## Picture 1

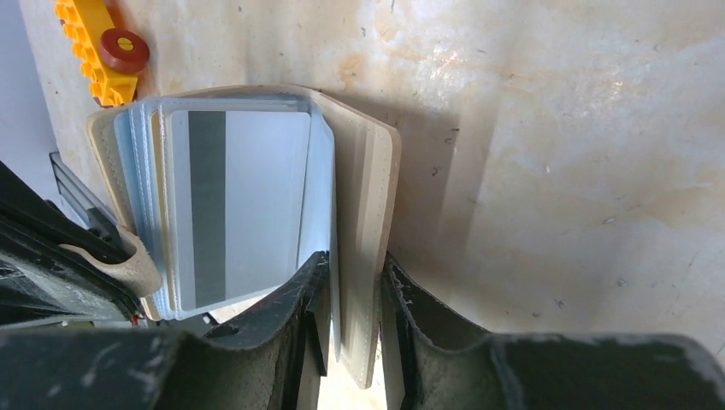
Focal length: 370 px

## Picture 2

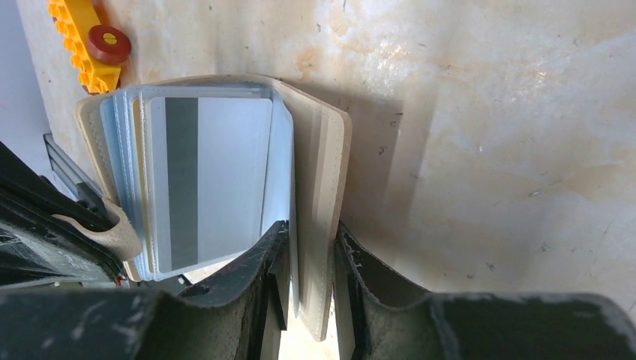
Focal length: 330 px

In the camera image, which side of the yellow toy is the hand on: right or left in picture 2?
right
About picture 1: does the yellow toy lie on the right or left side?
left
